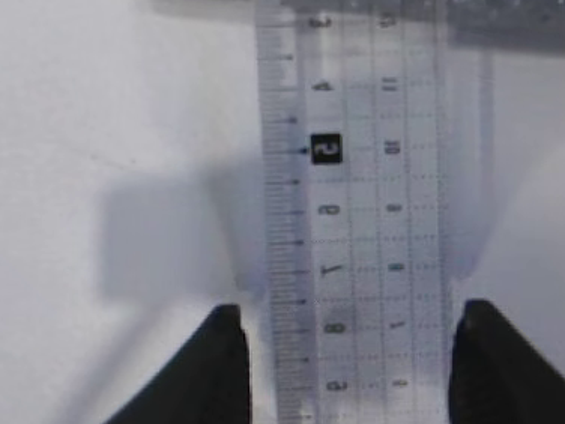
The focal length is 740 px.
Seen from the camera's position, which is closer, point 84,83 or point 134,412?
point 134,412

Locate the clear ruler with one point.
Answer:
(359,214)

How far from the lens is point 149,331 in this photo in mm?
141

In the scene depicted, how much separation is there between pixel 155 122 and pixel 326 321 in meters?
0.05

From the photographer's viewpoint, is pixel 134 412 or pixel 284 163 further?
pixel 284 163

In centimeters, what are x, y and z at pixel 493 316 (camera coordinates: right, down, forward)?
(3.1, 1.6, 10.9)

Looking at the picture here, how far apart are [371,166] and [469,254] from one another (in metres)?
0.03

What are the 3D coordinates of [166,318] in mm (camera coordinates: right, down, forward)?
(-21, 19, 141)

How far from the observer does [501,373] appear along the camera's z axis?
0.300 ft

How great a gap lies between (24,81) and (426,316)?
3.18 inches

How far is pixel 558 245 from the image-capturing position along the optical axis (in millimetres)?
132

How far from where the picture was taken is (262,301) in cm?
13.8

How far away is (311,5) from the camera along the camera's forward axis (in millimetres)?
114

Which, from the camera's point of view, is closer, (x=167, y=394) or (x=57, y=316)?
(x=167, y=394)

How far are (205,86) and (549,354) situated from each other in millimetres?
80

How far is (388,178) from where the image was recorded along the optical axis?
0.12 meters

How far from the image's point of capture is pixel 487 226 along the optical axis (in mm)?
132

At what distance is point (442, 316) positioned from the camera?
0.408 feet
